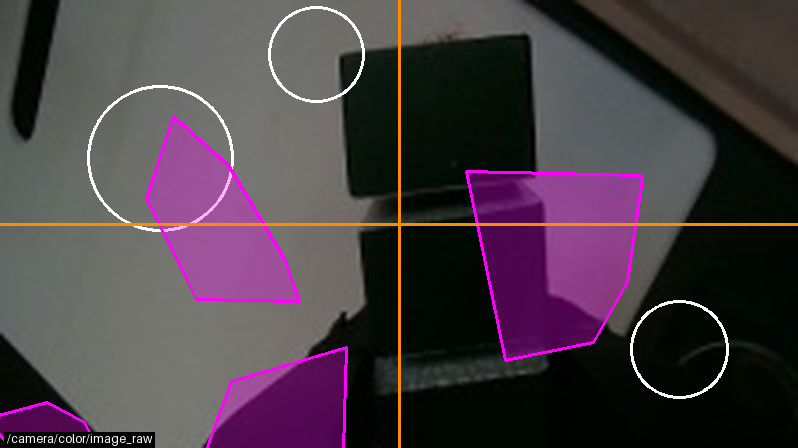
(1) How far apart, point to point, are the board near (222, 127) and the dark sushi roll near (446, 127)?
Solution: The distance is about 21.2 cm.
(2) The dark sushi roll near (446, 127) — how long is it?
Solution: I'd put the dark sushi roll near (446, 127) at 3.5 cm.
